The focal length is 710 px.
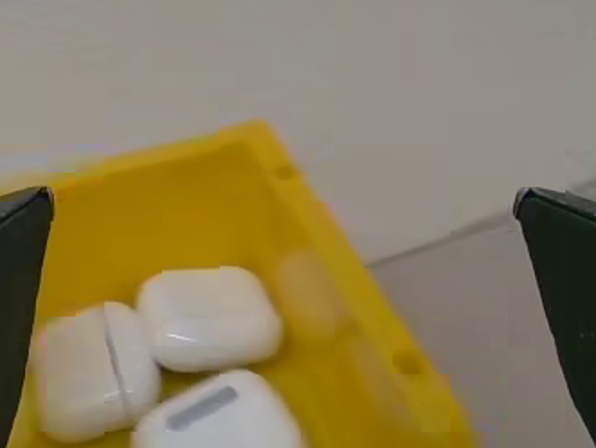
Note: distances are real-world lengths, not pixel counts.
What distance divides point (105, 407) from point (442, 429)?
0.110 meters

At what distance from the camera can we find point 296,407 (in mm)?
242

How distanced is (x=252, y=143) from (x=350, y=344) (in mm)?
82

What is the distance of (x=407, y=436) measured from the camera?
7.08 inches

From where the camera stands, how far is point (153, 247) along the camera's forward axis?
24.9 cm

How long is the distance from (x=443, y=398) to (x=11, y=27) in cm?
42.7

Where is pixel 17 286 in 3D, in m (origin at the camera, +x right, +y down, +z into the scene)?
(-0.034, 0.008, 0.082)

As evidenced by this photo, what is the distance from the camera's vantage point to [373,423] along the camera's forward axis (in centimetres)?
19.9

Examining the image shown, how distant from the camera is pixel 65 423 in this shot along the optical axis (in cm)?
22.4

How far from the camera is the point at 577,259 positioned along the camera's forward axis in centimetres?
9.1

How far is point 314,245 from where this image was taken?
0.704 ft

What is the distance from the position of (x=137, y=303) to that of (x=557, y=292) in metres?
0.184

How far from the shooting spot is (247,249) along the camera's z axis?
10.50 inches

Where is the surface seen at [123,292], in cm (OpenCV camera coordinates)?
(-6.4, 2.5, 25.5)

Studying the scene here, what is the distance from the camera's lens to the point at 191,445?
220 millimetres

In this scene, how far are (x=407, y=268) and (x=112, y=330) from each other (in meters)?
0.123

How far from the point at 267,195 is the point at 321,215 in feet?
0.087

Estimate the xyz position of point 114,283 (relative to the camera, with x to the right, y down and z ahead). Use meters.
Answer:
(-0.066, 0.021, 0.251)
